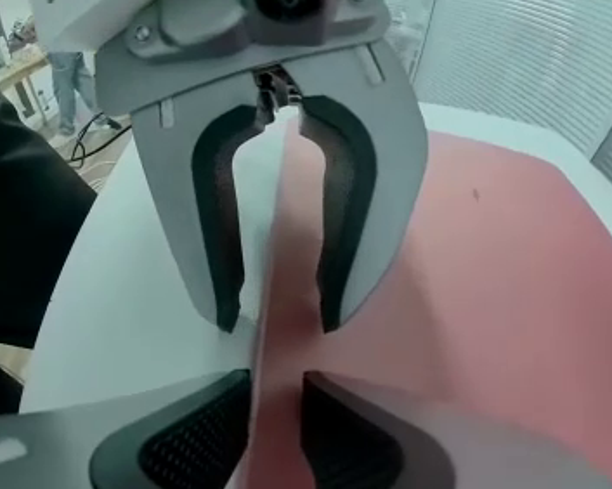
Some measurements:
Q1. If I'm looking through this camera, how far away is point (344, 113), in m? Just the number.
A1. 0.100

Q2. Please report the distance between the lens and point (330, 101). Measure in m. Just the number.
A2. 0.099

Q3. Need the camera-distance difference: point (118, 347) minus point (311, 52). Measure in m. Just the number.
A3. 0.022

Q4. What's the distance to point (344, 9) from the camera position, in m? Just the number.
A4. 0.079

Q5. Point (510, 300) vs point (236, 78): how much deeper into the scene is the first, in m? Just the number.
A5. 0.059

Q6. Point (344, 9) from point (330, 101), distance, in m? Just the number.
A6. 0.037

Q7. How far off is point (236, 78) from point (118, 347), in m? Just the number.
A7. 0.144

Q8. Estimate how far point (311, 52) lies from point (344, 113) in the physical scene. Measure in m. Just the number.
A8. 0.028

